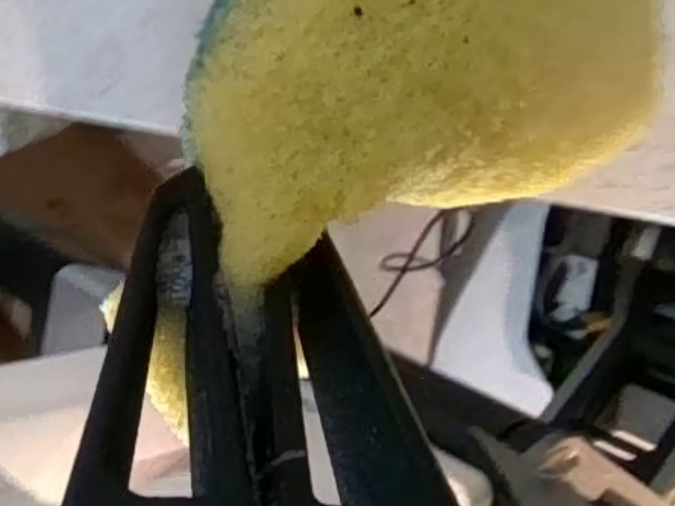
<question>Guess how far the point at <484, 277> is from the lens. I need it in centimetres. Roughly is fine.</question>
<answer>121 cm</answer>
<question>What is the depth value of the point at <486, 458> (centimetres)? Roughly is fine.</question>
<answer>48 cm</answer>
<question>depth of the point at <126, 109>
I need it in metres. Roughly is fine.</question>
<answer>0.47 m</answer>
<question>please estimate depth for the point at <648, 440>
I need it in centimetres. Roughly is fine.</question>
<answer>102 cm</answer>
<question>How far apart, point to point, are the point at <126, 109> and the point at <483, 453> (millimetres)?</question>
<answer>235 mm</answer>
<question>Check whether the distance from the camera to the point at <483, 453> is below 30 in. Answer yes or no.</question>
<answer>yes</answer>
